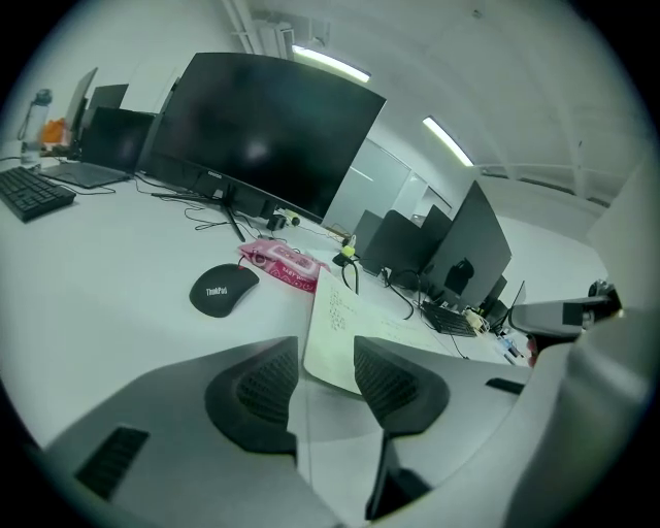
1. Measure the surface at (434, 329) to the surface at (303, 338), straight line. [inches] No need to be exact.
About 18 in apart.
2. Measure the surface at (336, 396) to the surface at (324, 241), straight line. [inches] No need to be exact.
About 26 in apart.
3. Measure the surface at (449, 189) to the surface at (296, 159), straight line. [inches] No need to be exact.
About 170 in apart.
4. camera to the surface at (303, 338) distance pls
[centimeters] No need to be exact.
Maybe 18 cm.
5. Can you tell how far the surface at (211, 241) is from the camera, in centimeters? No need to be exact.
That's 27 cm.
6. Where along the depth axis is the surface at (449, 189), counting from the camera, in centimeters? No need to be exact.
305 cm from the camera.
